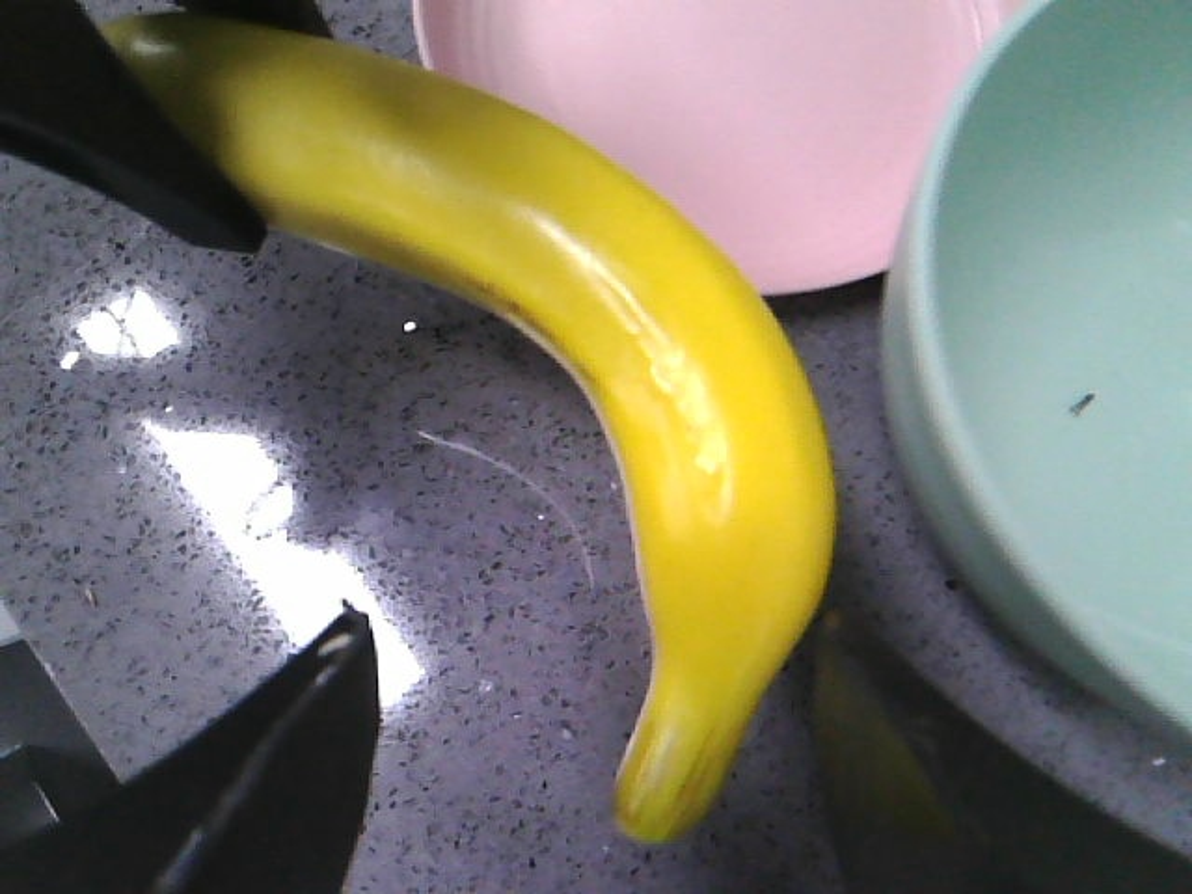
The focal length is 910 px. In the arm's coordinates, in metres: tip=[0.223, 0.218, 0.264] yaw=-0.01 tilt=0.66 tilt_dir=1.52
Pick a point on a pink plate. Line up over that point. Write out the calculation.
Pink plate: at (779, 120)
Going straight down, the gripper lands at: (592, 692)
Offset right in the picture: about 0.065 m
Offset up in the picture: about 0.176 m
Picture right, in the arm's axes = (cos(yaw), sin(yaw)) = (cos(-0.01), sin(-0.01)) = (1.000, -0.010)
Picture up, in the arm's axes = (-sin(yaw), cos(yaw)) = (0.010, 1.000)
Move = offset right * picture right + offset up * picture up = 0.065 * (1.000, -0.010) + 0.176 * (0.010, 1.000) = (0.067, 0.175) m
Goal = tip + move = (0.223, 0.218) + (0.067, 0.175) = (0.290, 0.393) m
Distance to move = sqrt(0.067^2 + 0.175^2) = 0.187 m
Lined up before moving (within 0.02 m)? 0.187 >= 0.02, so no
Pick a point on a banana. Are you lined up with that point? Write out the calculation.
Banana: at (369, 157)
Going straight down, the gripper lands at: (592, 692)
Offset right in the picture: about -0.039 m
Offset up in the picture: about 0.092 m
Picture right, in the arm's axes = (cos(yaw), sin(yaw)) = (cos(-0.01), sin(-0.01)) = (1.000, -0.010)
Picture up, in the arm's axes = (-sin(yaw), cos(yaw)) = (0.010, 1.000)
Move = offset right * picture right + offset up * picture up = -0.039 * (1.000, -0.010) + 0.092 * (0.010, 1.000) = (-0.038, 0.092) m
Goal = tip + move = (0.223, 0.218) + (-0.038, 0.092) = (0.185, 0.310) m
Distance to move = sqrt((-0.038)^2 + 0.092^2) = 0.100 m
Lined up (within 0.02 m)? 0.100 >= 0.02, so no
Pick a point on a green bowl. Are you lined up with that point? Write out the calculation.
Green bowl: at (1036, 326)
Going straight down, the gripper lands at: (592, 692)
Offset right in the picture: about 0.132 m
Offset up in the picture: about 0.098 m
Picture right, in the arm's axes = (cos(yaw), sin(yaw)) = (cos(-0.01), sin(-0.01)) = (1.000, -0.010)
Picture up, in the arm's axes = (-sin(yaw), cos(yaw)) = (0.010, 1.000)
Move = offset right * picture right + offset up * picture up = 0.132 * (1.000, -0.010) + 0.098 * (0.010, 1.000) = (0.133, 0.097) m
Goal = tip + move = (0.223, 0.218) + (0.133, 0.097) = (0.356, 0.315) m
Distance to move = sqrt(0.133^2 + 0.097^2) = 0.165 m
Lined up (within 0.02 m)? 0.165 >= 0.02, so no
